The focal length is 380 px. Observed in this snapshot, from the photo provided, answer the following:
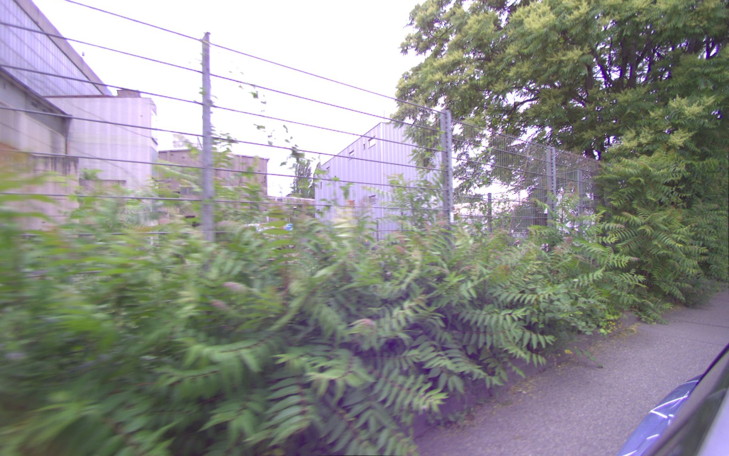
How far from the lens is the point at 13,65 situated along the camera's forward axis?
73.9 inches

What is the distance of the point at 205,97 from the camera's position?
2433 millimetres

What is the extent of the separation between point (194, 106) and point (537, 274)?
14.5 ft

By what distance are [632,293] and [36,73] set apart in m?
7.96

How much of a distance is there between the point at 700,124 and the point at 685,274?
8.91 feet

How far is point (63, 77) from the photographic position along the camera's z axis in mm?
1941

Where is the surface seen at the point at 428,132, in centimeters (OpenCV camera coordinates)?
(71, -90, 386)

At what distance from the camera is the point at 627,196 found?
6601 mm

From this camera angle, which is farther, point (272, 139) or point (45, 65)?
point (272, 139)

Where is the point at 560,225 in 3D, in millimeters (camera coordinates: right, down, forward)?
(2826, 23, 5314)

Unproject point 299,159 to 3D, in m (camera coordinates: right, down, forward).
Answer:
(-0.46, -0.47, 2.85)

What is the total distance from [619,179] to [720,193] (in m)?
3.46

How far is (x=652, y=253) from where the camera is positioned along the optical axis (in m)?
6.20

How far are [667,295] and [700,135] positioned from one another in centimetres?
319

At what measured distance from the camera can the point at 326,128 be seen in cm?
307

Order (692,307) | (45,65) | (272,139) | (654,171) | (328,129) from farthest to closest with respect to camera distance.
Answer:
(692,307)
(654,171)
(328,129)
(272,139)
(45,65)

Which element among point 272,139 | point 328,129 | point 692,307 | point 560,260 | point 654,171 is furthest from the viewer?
point 692,307

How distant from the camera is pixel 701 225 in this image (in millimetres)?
6913

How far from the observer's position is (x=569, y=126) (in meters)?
8.98

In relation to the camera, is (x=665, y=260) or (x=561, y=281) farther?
(x=665, y=260)

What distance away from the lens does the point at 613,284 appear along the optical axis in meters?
5.39

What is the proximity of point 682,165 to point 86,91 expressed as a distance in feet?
28.3
